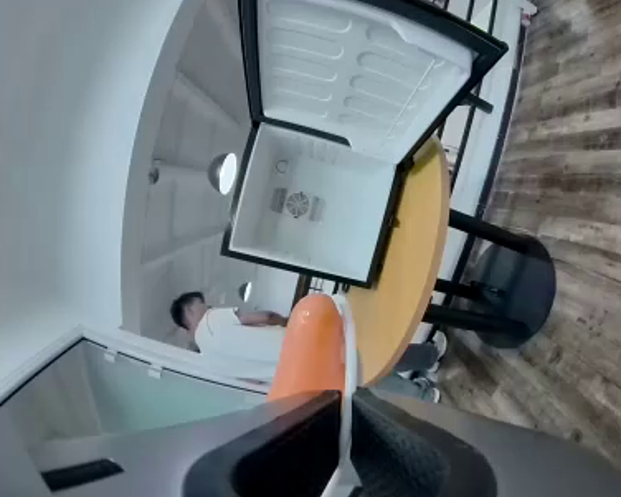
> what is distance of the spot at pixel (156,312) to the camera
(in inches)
128.7 in
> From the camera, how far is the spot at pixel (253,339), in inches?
47.6 in
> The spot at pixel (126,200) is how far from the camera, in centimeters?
139.0 cm
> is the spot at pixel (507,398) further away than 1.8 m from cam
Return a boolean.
false
